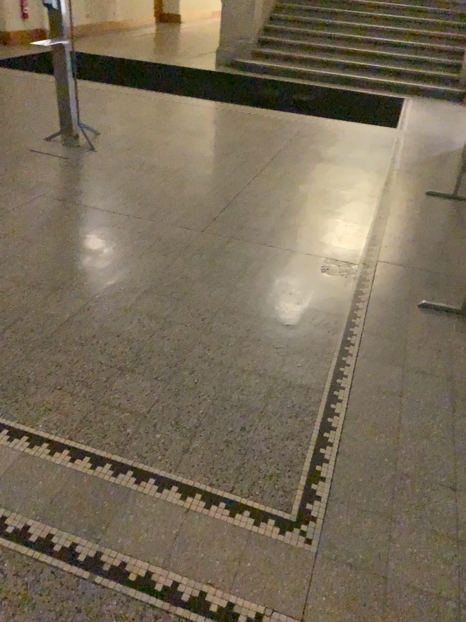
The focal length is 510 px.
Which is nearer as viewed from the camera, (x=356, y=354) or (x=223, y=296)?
(x=356, y=354)

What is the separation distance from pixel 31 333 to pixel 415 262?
2.22 m

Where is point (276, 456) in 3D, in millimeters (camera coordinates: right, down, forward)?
(155, 530, 1786)

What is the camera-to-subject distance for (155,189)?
3.83 m

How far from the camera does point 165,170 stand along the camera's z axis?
4.21 meters

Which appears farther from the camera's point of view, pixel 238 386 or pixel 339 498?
pixel 238 386

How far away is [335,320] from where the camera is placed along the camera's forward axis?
8.36ft

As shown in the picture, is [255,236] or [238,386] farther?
[255,236]

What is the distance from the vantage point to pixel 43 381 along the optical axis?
6.65 ft

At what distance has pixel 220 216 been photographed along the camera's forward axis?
351 cm

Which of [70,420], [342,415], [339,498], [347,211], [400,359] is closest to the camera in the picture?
[339,498]

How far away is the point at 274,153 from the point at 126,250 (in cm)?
240

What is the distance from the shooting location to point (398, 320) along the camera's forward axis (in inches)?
102

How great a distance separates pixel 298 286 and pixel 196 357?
0.83m

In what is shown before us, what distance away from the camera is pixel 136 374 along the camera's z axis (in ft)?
6.89

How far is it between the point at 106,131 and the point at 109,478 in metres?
4.08

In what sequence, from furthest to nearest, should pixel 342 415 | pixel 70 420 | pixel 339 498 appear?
pixel 342 415 > pixel 70 420 > pixel 339 498

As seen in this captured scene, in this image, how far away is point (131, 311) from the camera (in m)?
2.48

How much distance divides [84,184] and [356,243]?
79.2 inches

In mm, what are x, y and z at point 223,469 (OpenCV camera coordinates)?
(-29, 553, 1726)

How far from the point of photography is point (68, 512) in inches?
61.3

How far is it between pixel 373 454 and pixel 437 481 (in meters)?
0.22

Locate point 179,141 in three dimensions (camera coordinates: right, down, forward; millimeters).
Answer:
(-504, -1569, 4941)
